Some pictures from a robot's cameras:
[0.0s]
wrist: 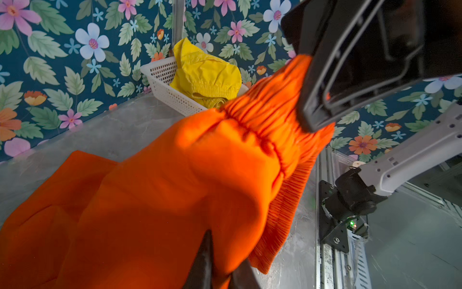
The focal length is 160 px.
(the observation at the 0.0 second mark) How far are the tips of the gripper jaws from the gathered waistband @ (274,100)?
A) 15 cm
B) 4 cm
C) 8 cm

C)

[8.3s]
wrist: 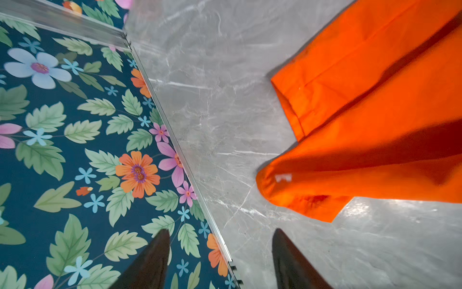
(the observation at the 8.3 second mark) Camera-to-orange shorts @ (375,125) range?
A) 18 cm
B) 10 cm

A)

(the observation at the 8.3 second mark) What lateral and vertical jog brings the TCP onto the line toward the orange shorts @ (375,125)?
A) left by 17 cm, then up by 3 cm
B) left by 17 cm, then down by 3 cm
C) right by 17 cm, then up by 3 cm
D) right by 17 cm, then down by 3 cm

C)

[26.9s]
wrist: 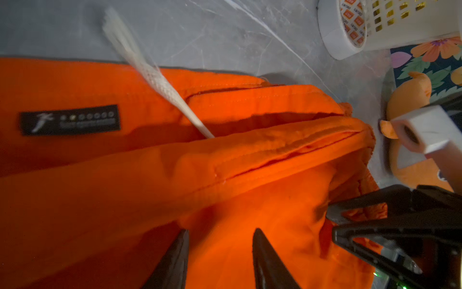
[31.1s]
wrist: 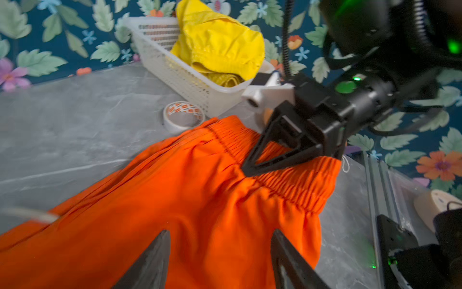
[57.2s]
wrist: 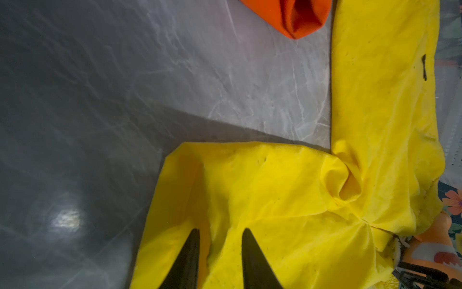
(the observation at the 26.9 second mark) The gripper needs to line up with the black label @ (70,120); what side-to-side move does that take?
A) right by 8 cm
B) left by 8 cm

B)

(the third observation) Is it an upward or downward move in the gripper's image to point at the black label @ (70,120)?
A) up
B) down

A)

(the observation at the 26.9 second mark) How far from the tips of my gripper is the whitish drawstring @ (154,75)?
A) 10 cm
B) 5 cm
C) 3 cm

A)

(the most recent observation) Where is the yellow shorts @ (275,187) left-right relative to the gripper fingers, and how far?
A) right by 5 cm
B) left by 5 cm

A)

